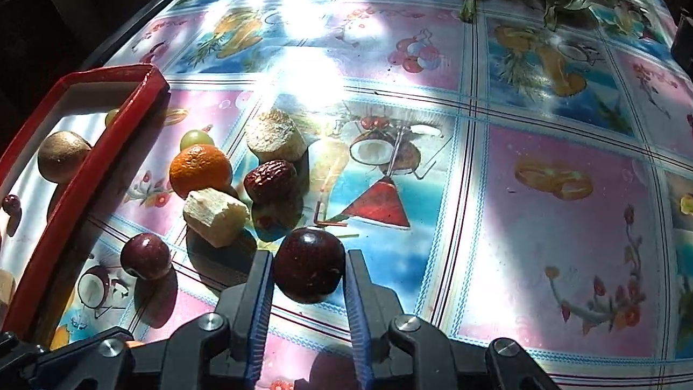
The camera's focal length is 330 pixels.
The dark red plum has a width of 25 mm.
